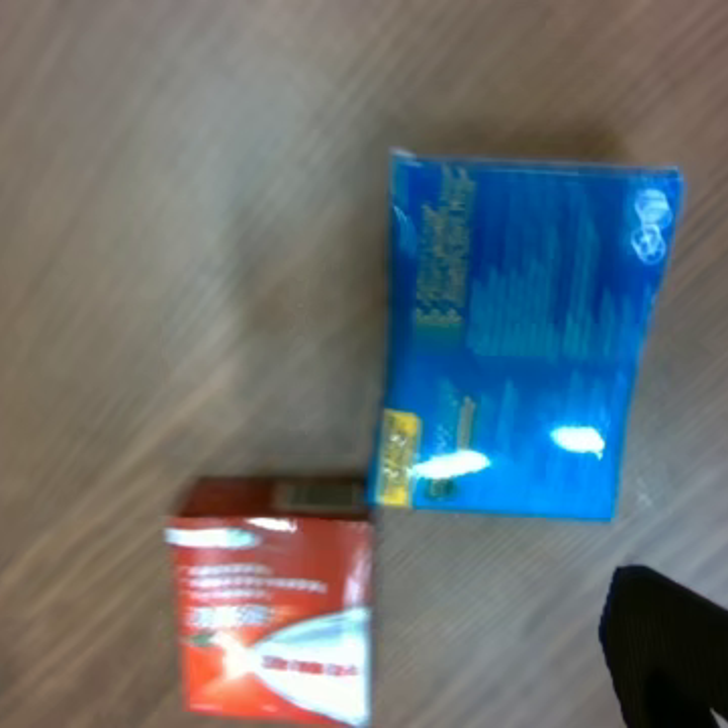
[request] The blue packet at column 526, row 239: offset from the fingertips, in the hand frame? I need it in centimetres.
[reply] 7.2 centimeters right, 2.4 centimeters up and 12.0 centimeters forward to reach the blue packet at column 526, row 239.
[request] Please estimate how far the red packet at column 267, row 534 lies ahead of the gripper tips along its pointing axis. I need it in centimetres.
[reply] About 11.0 centimeters along the axis.
[request] If I wanted my jaws lined up with the red packet at column 267, row 534, how far would I slide sideways? I need it in centimetres.
[reply] 0.5 centimeters left or so.
